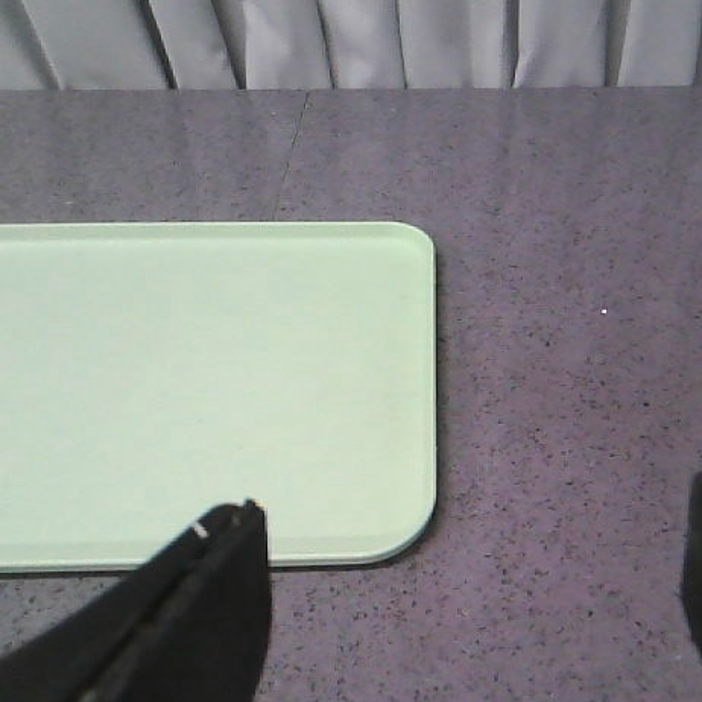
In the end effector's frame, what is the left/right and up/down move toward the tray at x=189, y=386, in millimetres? 155 mm left and 97 mm down.
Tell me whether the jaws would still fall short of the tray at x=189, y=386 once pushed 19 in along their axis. No.
